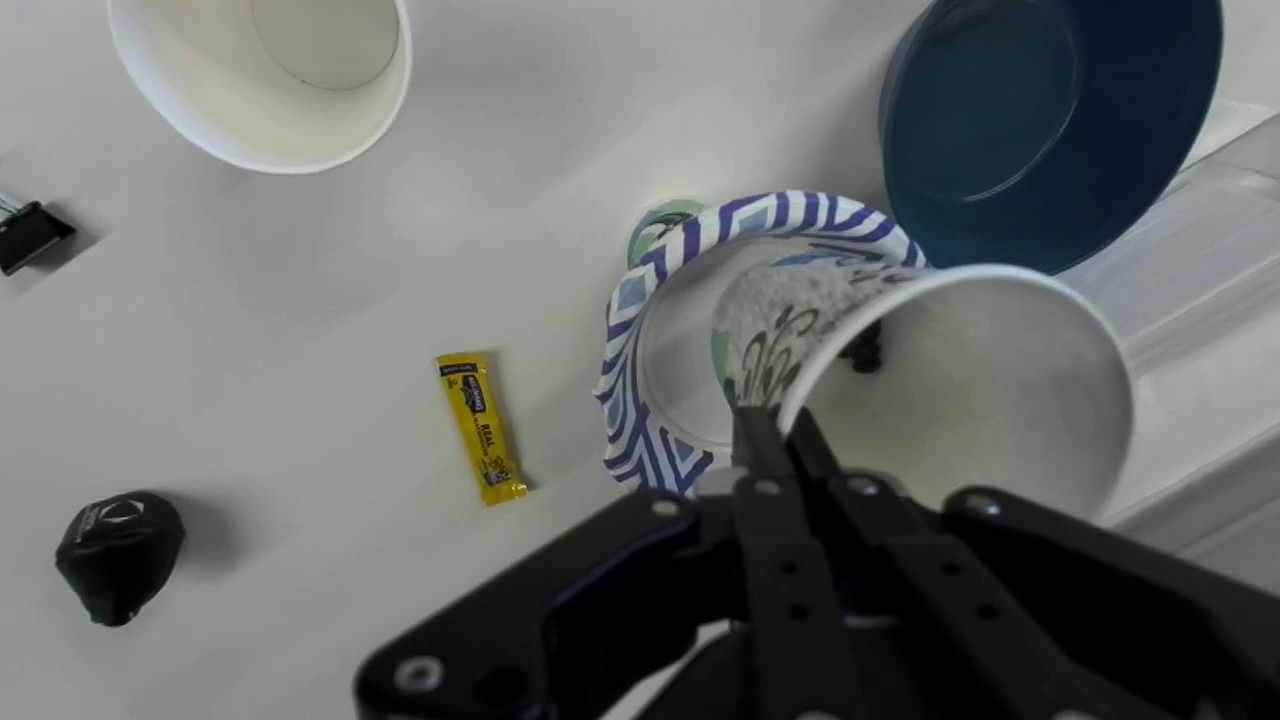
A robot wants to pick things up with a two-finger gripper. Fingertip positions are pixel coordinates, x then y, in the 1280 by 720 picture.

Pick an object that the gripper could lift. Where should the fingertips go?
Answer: [[446, 437], [521, 418]]

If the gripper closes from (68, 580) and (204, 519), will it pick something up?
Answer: Yes

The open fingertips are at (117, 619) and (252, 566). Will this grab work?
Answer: No

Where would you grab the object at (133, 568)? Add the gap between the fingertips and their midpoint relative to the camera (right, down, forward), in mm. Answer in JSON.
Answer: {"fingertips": [[48, 521], [195, 567]], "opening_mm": 76, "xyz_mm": [-292, 101, 413]}

